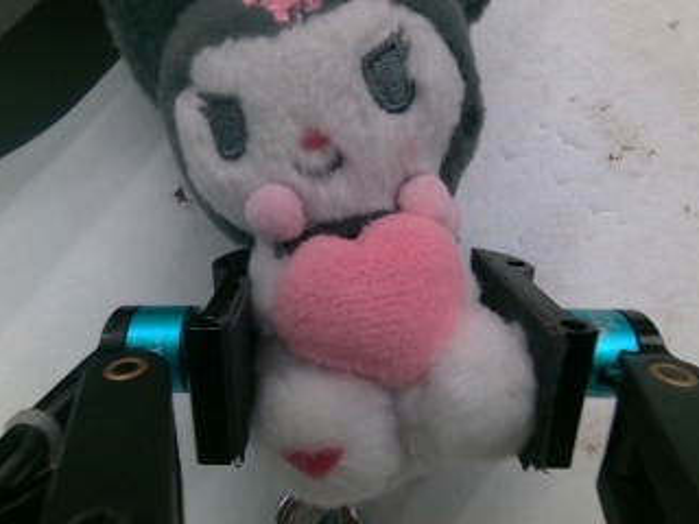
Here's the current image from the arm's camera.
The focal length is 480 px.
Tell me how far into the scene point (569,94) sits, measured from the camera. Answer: 13.0 centimeters
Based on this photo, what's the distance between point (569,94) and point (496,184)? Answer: 3.2 centimeters
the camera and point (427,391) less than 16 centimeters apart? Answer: yes
